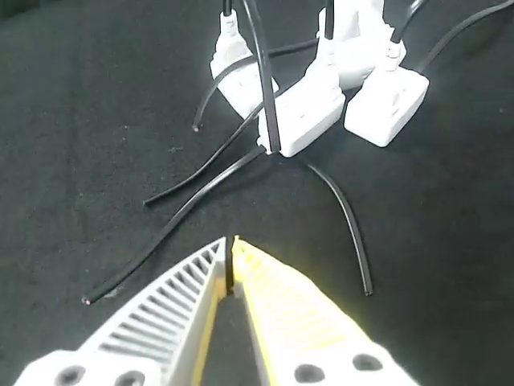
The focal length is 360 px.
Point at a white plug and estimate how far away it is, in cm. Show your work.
Location: (393, 92)
Endpoints: (362, 136), (407, 70)
Size in the image = sqrt((407 - 362)^2 + (136 - 70)^2) = 80 px
Physical size: about 4.8 cm
Depth = focal length * physical size / size in the image = 360 * 4.8 / 80 = 21.6 cm
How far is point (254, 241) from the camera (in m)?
0.196
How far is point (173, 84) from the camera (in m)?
0.271
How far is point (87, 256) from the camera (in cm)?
20.5
